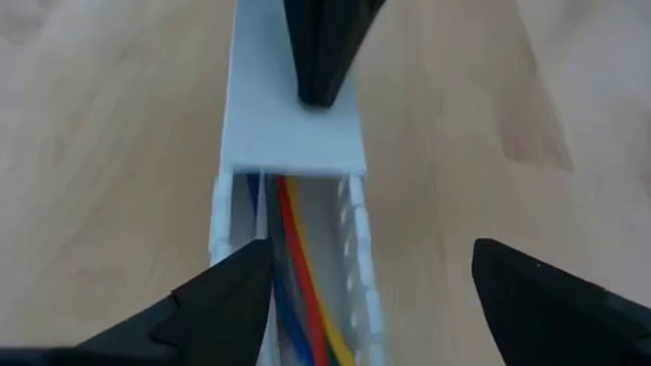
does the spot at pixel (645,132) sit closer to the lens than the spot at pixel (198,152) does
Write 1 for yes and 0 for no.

0

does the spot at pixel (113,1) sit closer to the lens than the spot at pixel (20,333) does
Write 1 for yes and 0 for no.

0

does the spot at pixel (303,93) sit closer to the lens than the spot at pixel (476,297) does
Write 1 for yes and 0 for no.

1

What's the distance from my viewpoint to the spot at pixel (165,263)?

0.171 metres

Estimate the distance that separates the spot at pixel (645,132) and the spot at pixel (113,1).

0.349 metres

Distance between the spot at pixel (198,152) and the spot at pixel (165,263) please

0.057 metres

